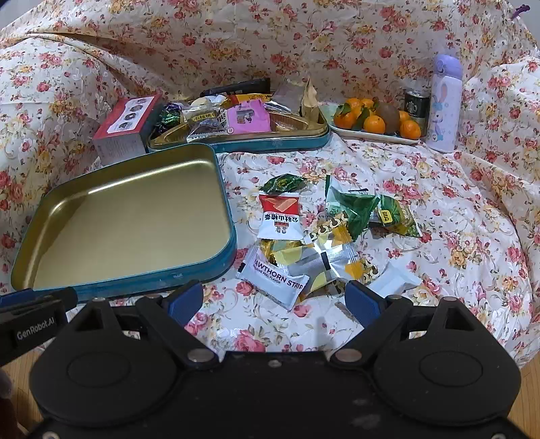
Q: Can you tell me which is farther away, the spot at pixel column 377, row 73 or the white packet printed HAWTHORN STRIP at column 273, row 275?
A: spot at pixel column 377, row 73
Q: Say the depth of the lilac bottle at column 446, row 101. Give it in cm. Number only.
A: 34.8
Q: Which is closer to where the photo was taken from, the dark can at column 417, row 106 or the spot at pixel column 217, row 377?
A: spot at pixel column 217, row 377
Q: Which one is farther, camera-wise: the spot at pixel column 118, row 238 or the pink packet at column 248, row 118?
A: pink packet at column 248, row 118
Q: Compute the depth of the spot at pixel column 458, row 156 in camera coordinates. Give it in cm. Number only.
A: 37.7
Q: Camera distance of the spot at pixel column 243, row 141, in cm? Number only.
A: 36.1
